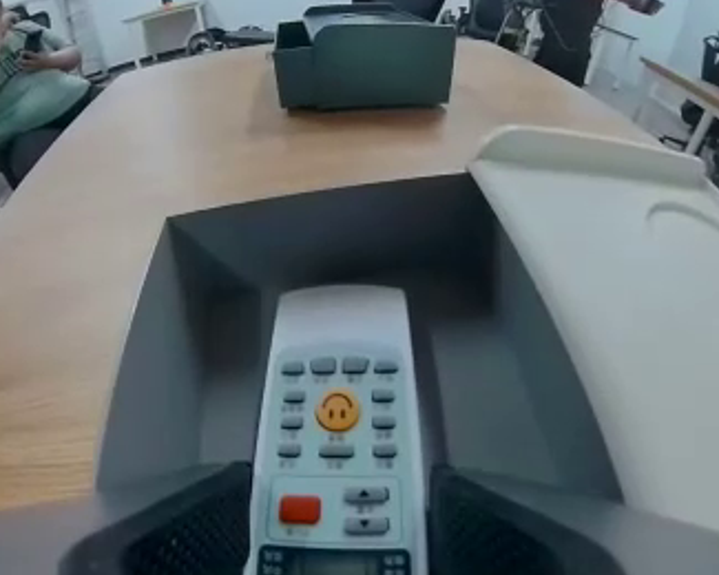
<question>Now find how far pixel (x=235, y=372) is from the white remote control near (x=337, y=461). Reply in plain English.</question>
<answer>A straight line from the white remote control near (x=337, y=461) to pixel (x=235, y=372) would be 6.2 cm long.</answer>
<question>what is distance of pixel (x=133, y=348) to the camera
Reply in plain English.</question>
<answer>From the viewpoint of this photo, pixel (x=133, y=348) is 8.4 cm away.</answer>
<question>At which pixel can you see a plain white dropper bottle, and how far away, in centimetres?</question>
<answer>I don't see any plain white dropper bottle in this image.</answer>
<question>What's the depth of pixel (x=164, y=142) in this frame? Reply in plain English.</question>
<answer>From the viewpoint of this photo, pixel (x=164, y=142) is 28.6 cm away.</answer>
